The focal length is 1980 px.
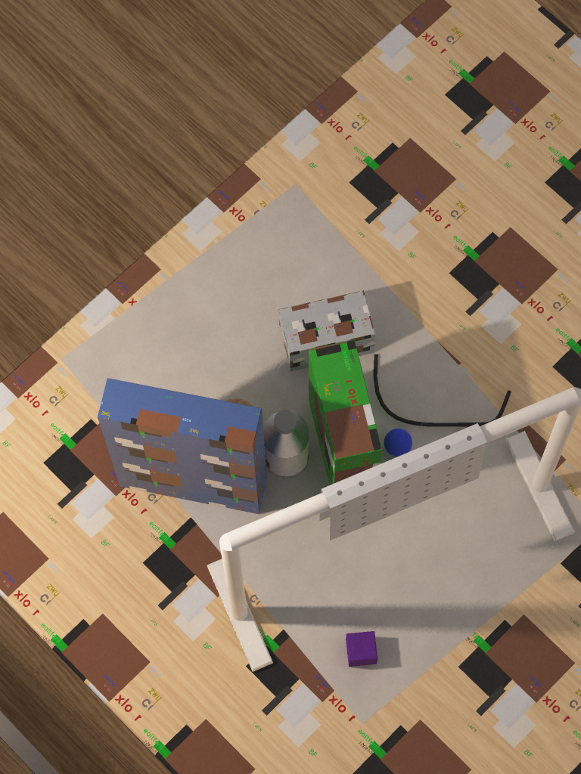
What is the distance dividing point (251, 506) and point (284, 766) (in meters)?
0.356

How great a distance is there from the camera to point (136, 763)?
350.6 cm

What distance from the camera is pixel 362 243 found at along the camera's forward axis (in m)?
2.895

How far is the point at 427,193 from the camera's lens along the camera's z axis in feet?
9.580

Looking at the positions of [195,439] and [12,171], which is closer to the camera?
[195,439]

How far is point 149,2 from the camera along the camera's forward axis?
400.1 cm

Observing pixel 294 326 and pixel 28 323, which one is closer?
pixel 294 326

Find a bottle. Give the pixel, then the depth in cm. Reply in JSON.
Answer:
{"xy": [286, 444], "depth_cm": 265.4}

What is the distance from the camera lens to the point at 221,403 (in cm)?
248.4

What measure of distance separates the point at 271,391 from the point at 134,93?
1291 mm

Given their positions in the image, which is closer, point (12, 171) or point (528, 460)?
point (528, 460)

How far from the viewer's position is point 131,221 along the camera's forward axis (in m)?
3.845

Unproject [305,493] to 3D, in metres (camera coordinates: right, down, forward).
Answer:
(0.021, 0.148, 2.772)

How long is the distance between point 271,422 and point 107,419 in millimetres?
270

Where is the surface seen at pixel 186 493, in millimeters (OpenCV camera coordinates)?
(-144, 148, 2740)

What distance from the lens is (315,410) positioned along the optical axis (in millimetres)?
2721

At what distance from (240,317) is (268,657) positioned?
1.635 feet

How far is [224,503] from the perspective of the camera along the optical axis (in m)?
2.744
